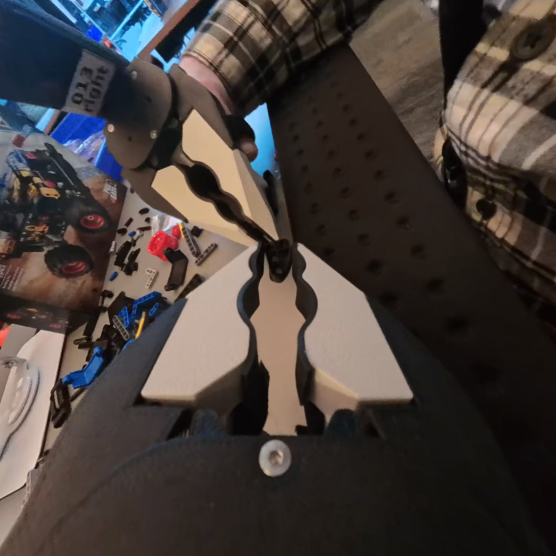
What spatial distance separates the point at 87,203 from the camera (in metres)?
0.41

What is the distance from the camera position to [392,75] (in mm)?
1314

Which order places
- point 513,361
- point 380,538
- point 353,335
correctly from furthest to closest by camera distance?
point 513,361 > point 353,335 > point 380,538

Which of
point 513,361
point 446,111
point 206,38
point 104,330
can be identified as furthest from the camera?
point 104,330

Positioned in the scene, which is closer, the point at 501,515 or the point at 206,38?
the point at 501,515

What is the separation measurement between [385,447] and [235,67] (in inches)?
12.33

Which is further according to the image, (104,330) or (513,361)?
(104,330)

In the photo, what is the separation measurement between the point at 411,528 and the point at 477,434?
2.7 centimetres

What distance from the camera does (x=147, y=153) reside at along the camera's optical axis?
18.7 centimetres

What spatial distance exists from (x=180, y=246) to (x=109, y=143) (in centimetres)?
13.3

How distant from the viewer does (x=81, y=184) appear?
1.363ft

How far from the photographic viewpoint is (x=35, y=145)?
1.233 feet

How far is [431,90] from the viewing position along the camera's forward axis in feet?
3.74

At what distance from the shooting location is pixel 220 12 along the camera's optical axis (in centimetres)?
24.1

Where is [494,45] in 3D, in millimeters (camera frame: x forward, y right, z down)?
(118, 98, -106)

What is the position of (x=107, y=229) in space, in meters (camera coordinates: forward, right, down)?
(0.426, -0.275, -0.078)

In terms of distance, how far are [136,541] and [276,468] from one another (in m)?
0.02

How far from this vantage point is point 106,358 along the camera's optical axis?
29.6 cm

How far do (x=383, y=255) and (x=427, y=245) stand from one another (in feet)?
0.07

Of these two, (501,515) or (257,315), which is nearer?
(501,515)

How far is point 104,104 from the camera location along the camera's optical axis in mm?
190

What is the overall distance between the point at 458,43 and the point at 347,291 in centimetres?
15.2

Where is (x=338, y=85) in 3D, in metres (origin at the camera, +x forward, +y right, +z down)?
(0.235, 0.055, -0.174)
